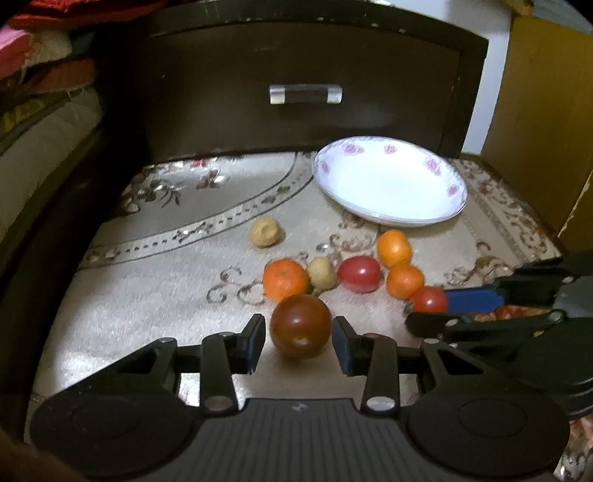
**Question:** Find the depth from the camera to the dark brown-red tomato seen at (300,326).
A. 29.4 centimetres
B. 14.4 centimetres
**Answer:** B

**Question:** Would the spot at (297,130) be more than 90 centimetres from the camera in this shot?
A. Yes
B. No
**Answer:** B

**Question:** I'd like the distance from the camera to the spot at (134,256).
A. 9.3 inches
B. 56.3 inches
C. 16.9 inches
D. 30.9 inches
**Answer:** A

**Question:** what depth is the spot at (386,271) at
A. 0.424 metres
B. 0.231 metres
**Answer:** B

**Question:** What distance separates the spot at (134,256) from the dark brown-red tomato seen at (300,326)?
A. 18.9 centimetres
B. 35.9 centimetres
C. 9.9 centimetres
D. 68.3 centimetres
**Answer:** A

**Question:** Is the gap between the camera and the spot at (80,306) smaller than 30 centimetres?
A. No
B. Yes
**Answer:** B

